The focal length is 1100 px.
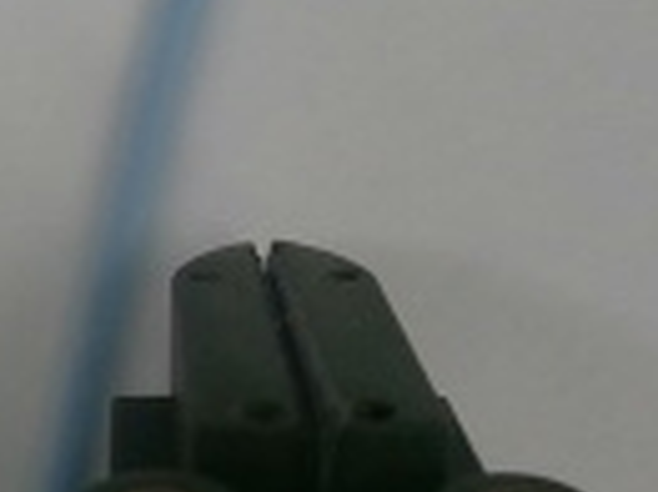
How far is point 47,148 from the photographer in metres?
0.127

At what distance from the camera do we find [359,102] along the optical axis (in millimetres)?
129

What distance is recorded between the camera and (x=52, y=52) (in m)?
0.127

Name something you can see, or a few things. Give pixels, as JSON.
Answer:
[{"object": "blue wire hanger", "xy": [158, 67]}]

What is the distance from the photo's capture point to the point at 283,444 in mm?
74

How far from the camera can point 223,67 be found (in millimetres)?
128

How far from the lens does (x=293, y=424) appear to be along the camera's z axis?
7.5 cm
